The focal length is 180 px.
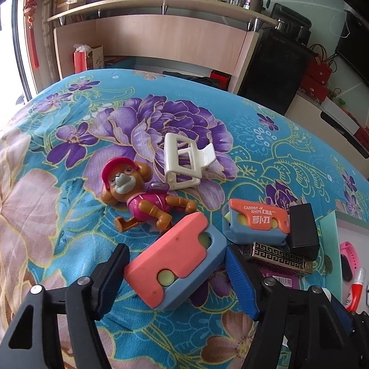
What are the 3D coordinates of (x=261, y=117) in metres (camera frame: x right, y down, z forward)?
(0.144, -0.127, 0.287)

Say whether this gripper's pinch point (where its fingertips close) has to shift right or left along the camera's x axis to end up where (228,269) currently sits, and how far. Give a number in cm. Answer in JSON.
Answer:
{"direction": "right", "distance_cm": 3.7}

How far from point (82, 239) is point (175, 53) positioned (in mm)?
1413

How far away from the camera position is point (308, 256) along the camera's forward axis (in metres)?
0.130

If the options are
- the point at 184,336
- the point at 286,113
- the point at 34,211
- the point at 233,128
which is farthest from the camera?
the point at 286,113

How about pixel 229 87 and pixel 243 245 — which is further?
pixel 229 87

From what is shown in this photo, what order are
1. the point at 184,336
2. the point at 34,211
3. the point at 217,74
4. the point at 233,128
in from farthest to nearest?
the point at 217,74 → the point at 233,128 → the point at 34,211 → the point at 184,336

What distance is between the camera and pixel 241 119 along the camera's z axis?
0.267 m

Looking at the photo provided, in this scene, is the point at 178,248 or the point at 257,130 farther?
the point at 257,130

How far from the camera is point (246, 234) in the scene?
137mm

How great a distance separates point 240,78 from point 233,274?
36.88 inches

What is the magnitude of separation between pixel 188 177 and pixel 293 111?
1290 mm

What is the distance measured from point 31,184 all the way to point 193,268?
0.184 meters

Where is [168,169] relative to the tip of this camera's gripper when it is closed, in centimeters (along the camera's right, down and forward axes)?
(-0.6, -6.0, 2.0)

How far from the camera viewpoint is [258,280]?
0.239 ft

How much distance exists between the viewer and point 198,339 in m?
0.091

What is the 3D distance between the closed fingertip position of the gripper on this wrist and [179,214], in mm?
32

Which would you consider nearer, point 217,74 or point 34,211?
point 34,211

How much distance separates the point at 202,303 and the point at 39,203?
174 millimetres

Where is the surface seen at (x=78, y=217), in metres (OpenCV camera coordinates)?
(-0.093, 0.027, 0.131)

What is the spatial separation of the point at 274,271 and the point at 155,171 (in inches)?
6.06

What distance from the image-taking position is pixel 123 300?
0.101 metres

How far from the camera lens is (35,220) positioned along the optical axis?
11.6cm

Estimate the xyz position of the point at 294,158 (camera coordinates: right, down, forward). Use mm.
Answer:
(181, -47, 243)

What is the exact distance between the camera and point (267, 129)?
268 millimetres

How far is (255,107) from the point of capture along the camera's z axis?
0.997ft

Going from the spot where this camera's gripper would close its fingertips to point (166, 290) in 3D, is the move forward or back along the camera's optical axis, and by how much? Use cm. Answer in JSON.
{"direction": "back", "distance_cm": 3.9}
